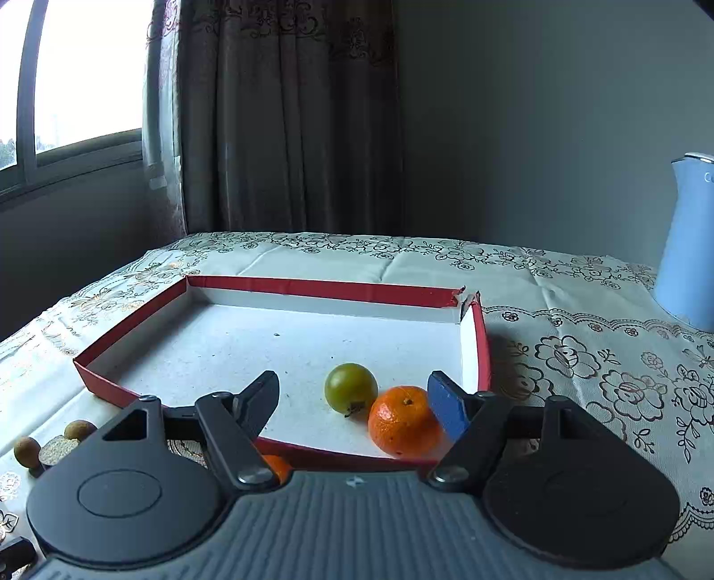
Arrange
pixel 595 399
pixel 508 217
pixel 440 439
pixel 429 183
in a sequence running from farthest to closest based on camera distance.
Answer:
1. pixel 429 183
2. pixel 508 217
3. pixel 595 399
4. pixel 440 439

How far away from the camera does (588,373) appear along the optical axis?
9.08 inches

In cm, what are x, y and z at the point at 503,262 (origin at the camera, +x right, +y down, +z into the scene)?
(22.8, -5.3, 47.1)

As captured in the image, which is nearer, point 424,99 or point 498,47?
point 498,47

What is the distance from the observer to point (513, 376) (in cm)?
24.2

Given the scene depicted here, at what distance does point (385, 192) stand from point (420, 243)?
30.22 inches

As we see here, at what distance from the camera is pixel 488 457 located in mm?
61

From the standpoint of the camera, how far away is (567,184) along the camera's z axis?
0.869 metres

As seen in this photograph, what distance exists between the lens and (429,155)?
3.766 feet

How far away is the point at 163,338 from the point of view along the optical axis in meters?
0.300

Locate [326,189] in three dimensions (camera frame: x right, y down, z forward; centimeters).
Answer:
(-7.9, -32.1, 96.3)

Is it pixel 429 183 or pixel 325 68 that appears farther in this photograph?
pixel 429 183

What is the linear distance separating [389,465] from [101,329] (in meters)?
0.370

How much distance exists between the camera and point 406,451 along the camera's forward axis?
0.548 ft

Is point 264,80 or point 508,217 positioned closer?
point 264,80

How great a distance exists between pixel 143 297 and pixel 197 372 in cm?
22.3

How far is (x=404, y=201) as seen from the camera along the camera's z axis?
127.2 centimetres

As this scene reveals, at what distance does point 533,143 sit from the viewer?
89.4 cm

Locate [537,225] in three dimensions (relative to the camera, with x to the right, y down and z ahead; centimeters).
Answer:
(61.8, -23.8, 98.1)

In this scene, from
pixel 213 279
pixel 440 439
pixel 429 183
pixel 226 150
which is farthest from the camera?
pixel 429 183

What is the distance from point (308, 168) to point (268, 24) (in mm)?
458

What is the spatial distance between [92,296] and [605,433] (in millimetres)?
587

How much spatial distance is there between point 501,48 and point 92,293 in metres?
1.326
